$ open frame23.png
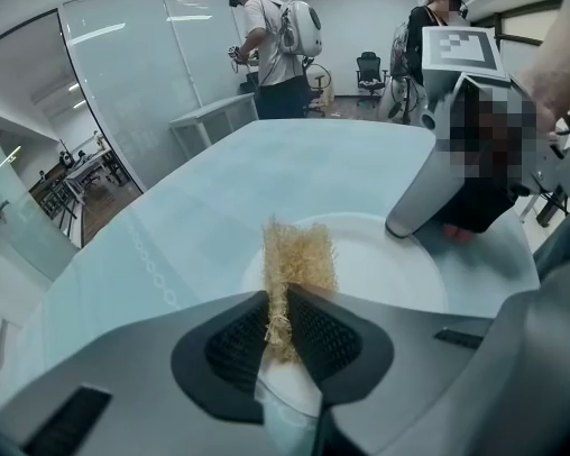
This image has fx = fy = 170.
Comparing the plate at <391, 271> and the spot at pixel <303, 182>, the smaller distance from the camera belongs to the plate at <391, 271>.
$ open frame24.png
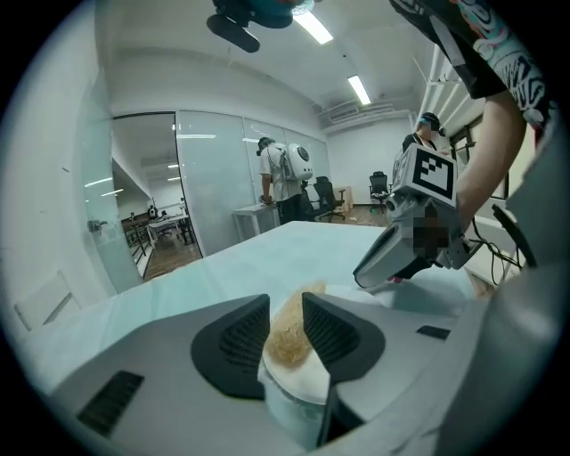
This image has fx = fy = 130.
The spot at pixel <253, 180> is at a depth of 85.6 inches.
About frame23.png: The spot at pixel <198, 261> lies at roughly 6.5 inches from the camera.
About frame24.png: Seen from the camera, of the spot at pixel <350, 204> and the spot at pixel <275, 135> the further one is the spot at pixel <350, 204>.
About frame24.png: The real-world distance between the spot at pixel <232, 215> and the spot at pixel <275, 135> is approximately 72.1 inches.
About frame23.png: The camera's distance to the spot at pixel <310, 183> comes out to 8.6 inches.
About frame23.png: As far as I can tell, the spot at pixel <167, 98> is 46.0 inches from the camera.
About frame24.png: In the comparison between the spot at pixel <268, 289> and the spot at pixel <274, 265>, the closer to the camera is the spot at pixel <268, 289>.
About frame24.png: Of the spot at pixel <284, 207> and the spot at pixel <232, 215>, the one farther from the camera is the spot at pixel <232, 215>.
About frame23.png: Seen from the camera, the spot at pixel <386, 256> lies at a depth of 5.5 inches.
